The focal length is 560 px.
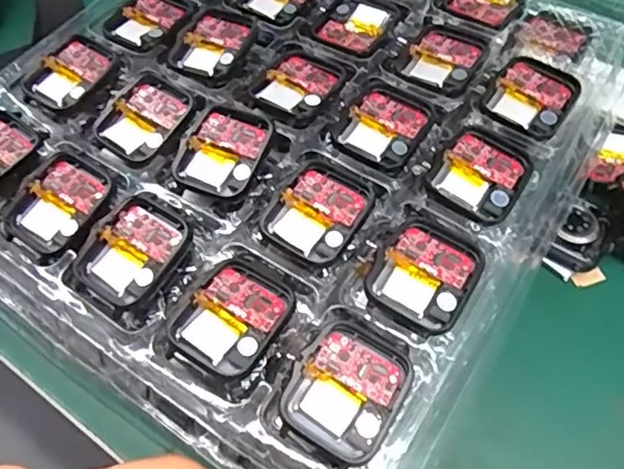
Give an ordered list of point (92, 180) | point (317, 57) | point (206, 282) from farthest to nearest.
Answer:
point (317, 57) > point (92, 180) > point (206, 282)

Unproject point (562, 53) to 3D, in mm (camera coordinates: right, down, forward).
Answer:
(132, -96, 294)

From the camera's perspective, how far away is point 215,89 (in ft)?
0.892

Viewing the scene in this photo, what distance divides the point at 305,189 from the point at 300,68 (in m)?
0.075

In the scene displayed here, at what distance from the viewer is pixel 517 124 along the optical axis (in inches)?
10.33

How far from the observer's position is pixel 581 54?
292mm

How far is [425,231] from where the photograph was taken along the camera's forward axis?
23.2cm

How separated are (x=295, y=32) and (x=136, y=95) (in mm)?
90

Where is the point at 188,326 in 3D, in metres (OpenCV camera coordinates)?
(-0.046, 0.034, 0.211)

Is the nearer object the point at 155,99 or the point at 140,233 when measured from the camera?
the point at 140,233

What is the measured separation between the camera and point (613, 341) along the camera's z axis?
0.263m

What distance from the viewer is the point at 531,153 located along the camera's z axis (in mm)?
250

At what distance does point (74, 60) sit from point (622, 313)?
11.67 inches

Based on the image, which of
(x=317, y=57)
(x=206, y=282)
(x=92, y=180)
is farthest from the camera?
(x=317, y=57)

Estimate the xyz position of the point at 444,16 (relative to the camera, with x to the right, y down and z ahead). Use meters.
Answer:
(0.071, -0.118, 0.299)

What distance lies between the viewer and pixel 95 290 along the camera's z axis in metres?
0.225

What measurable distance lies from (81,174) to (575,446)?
0.800 ft

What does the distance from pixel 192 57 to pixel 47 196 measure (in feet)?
0.333

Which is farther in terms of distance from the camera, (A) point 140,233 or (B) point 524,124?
(B) point 524,124

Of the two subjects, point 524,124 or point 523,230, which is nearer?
point 523,230

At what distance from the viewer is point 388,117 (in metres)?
0.260

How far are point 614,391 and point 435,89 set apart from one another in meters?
0.160

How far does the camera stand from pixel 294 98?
10.61 inches
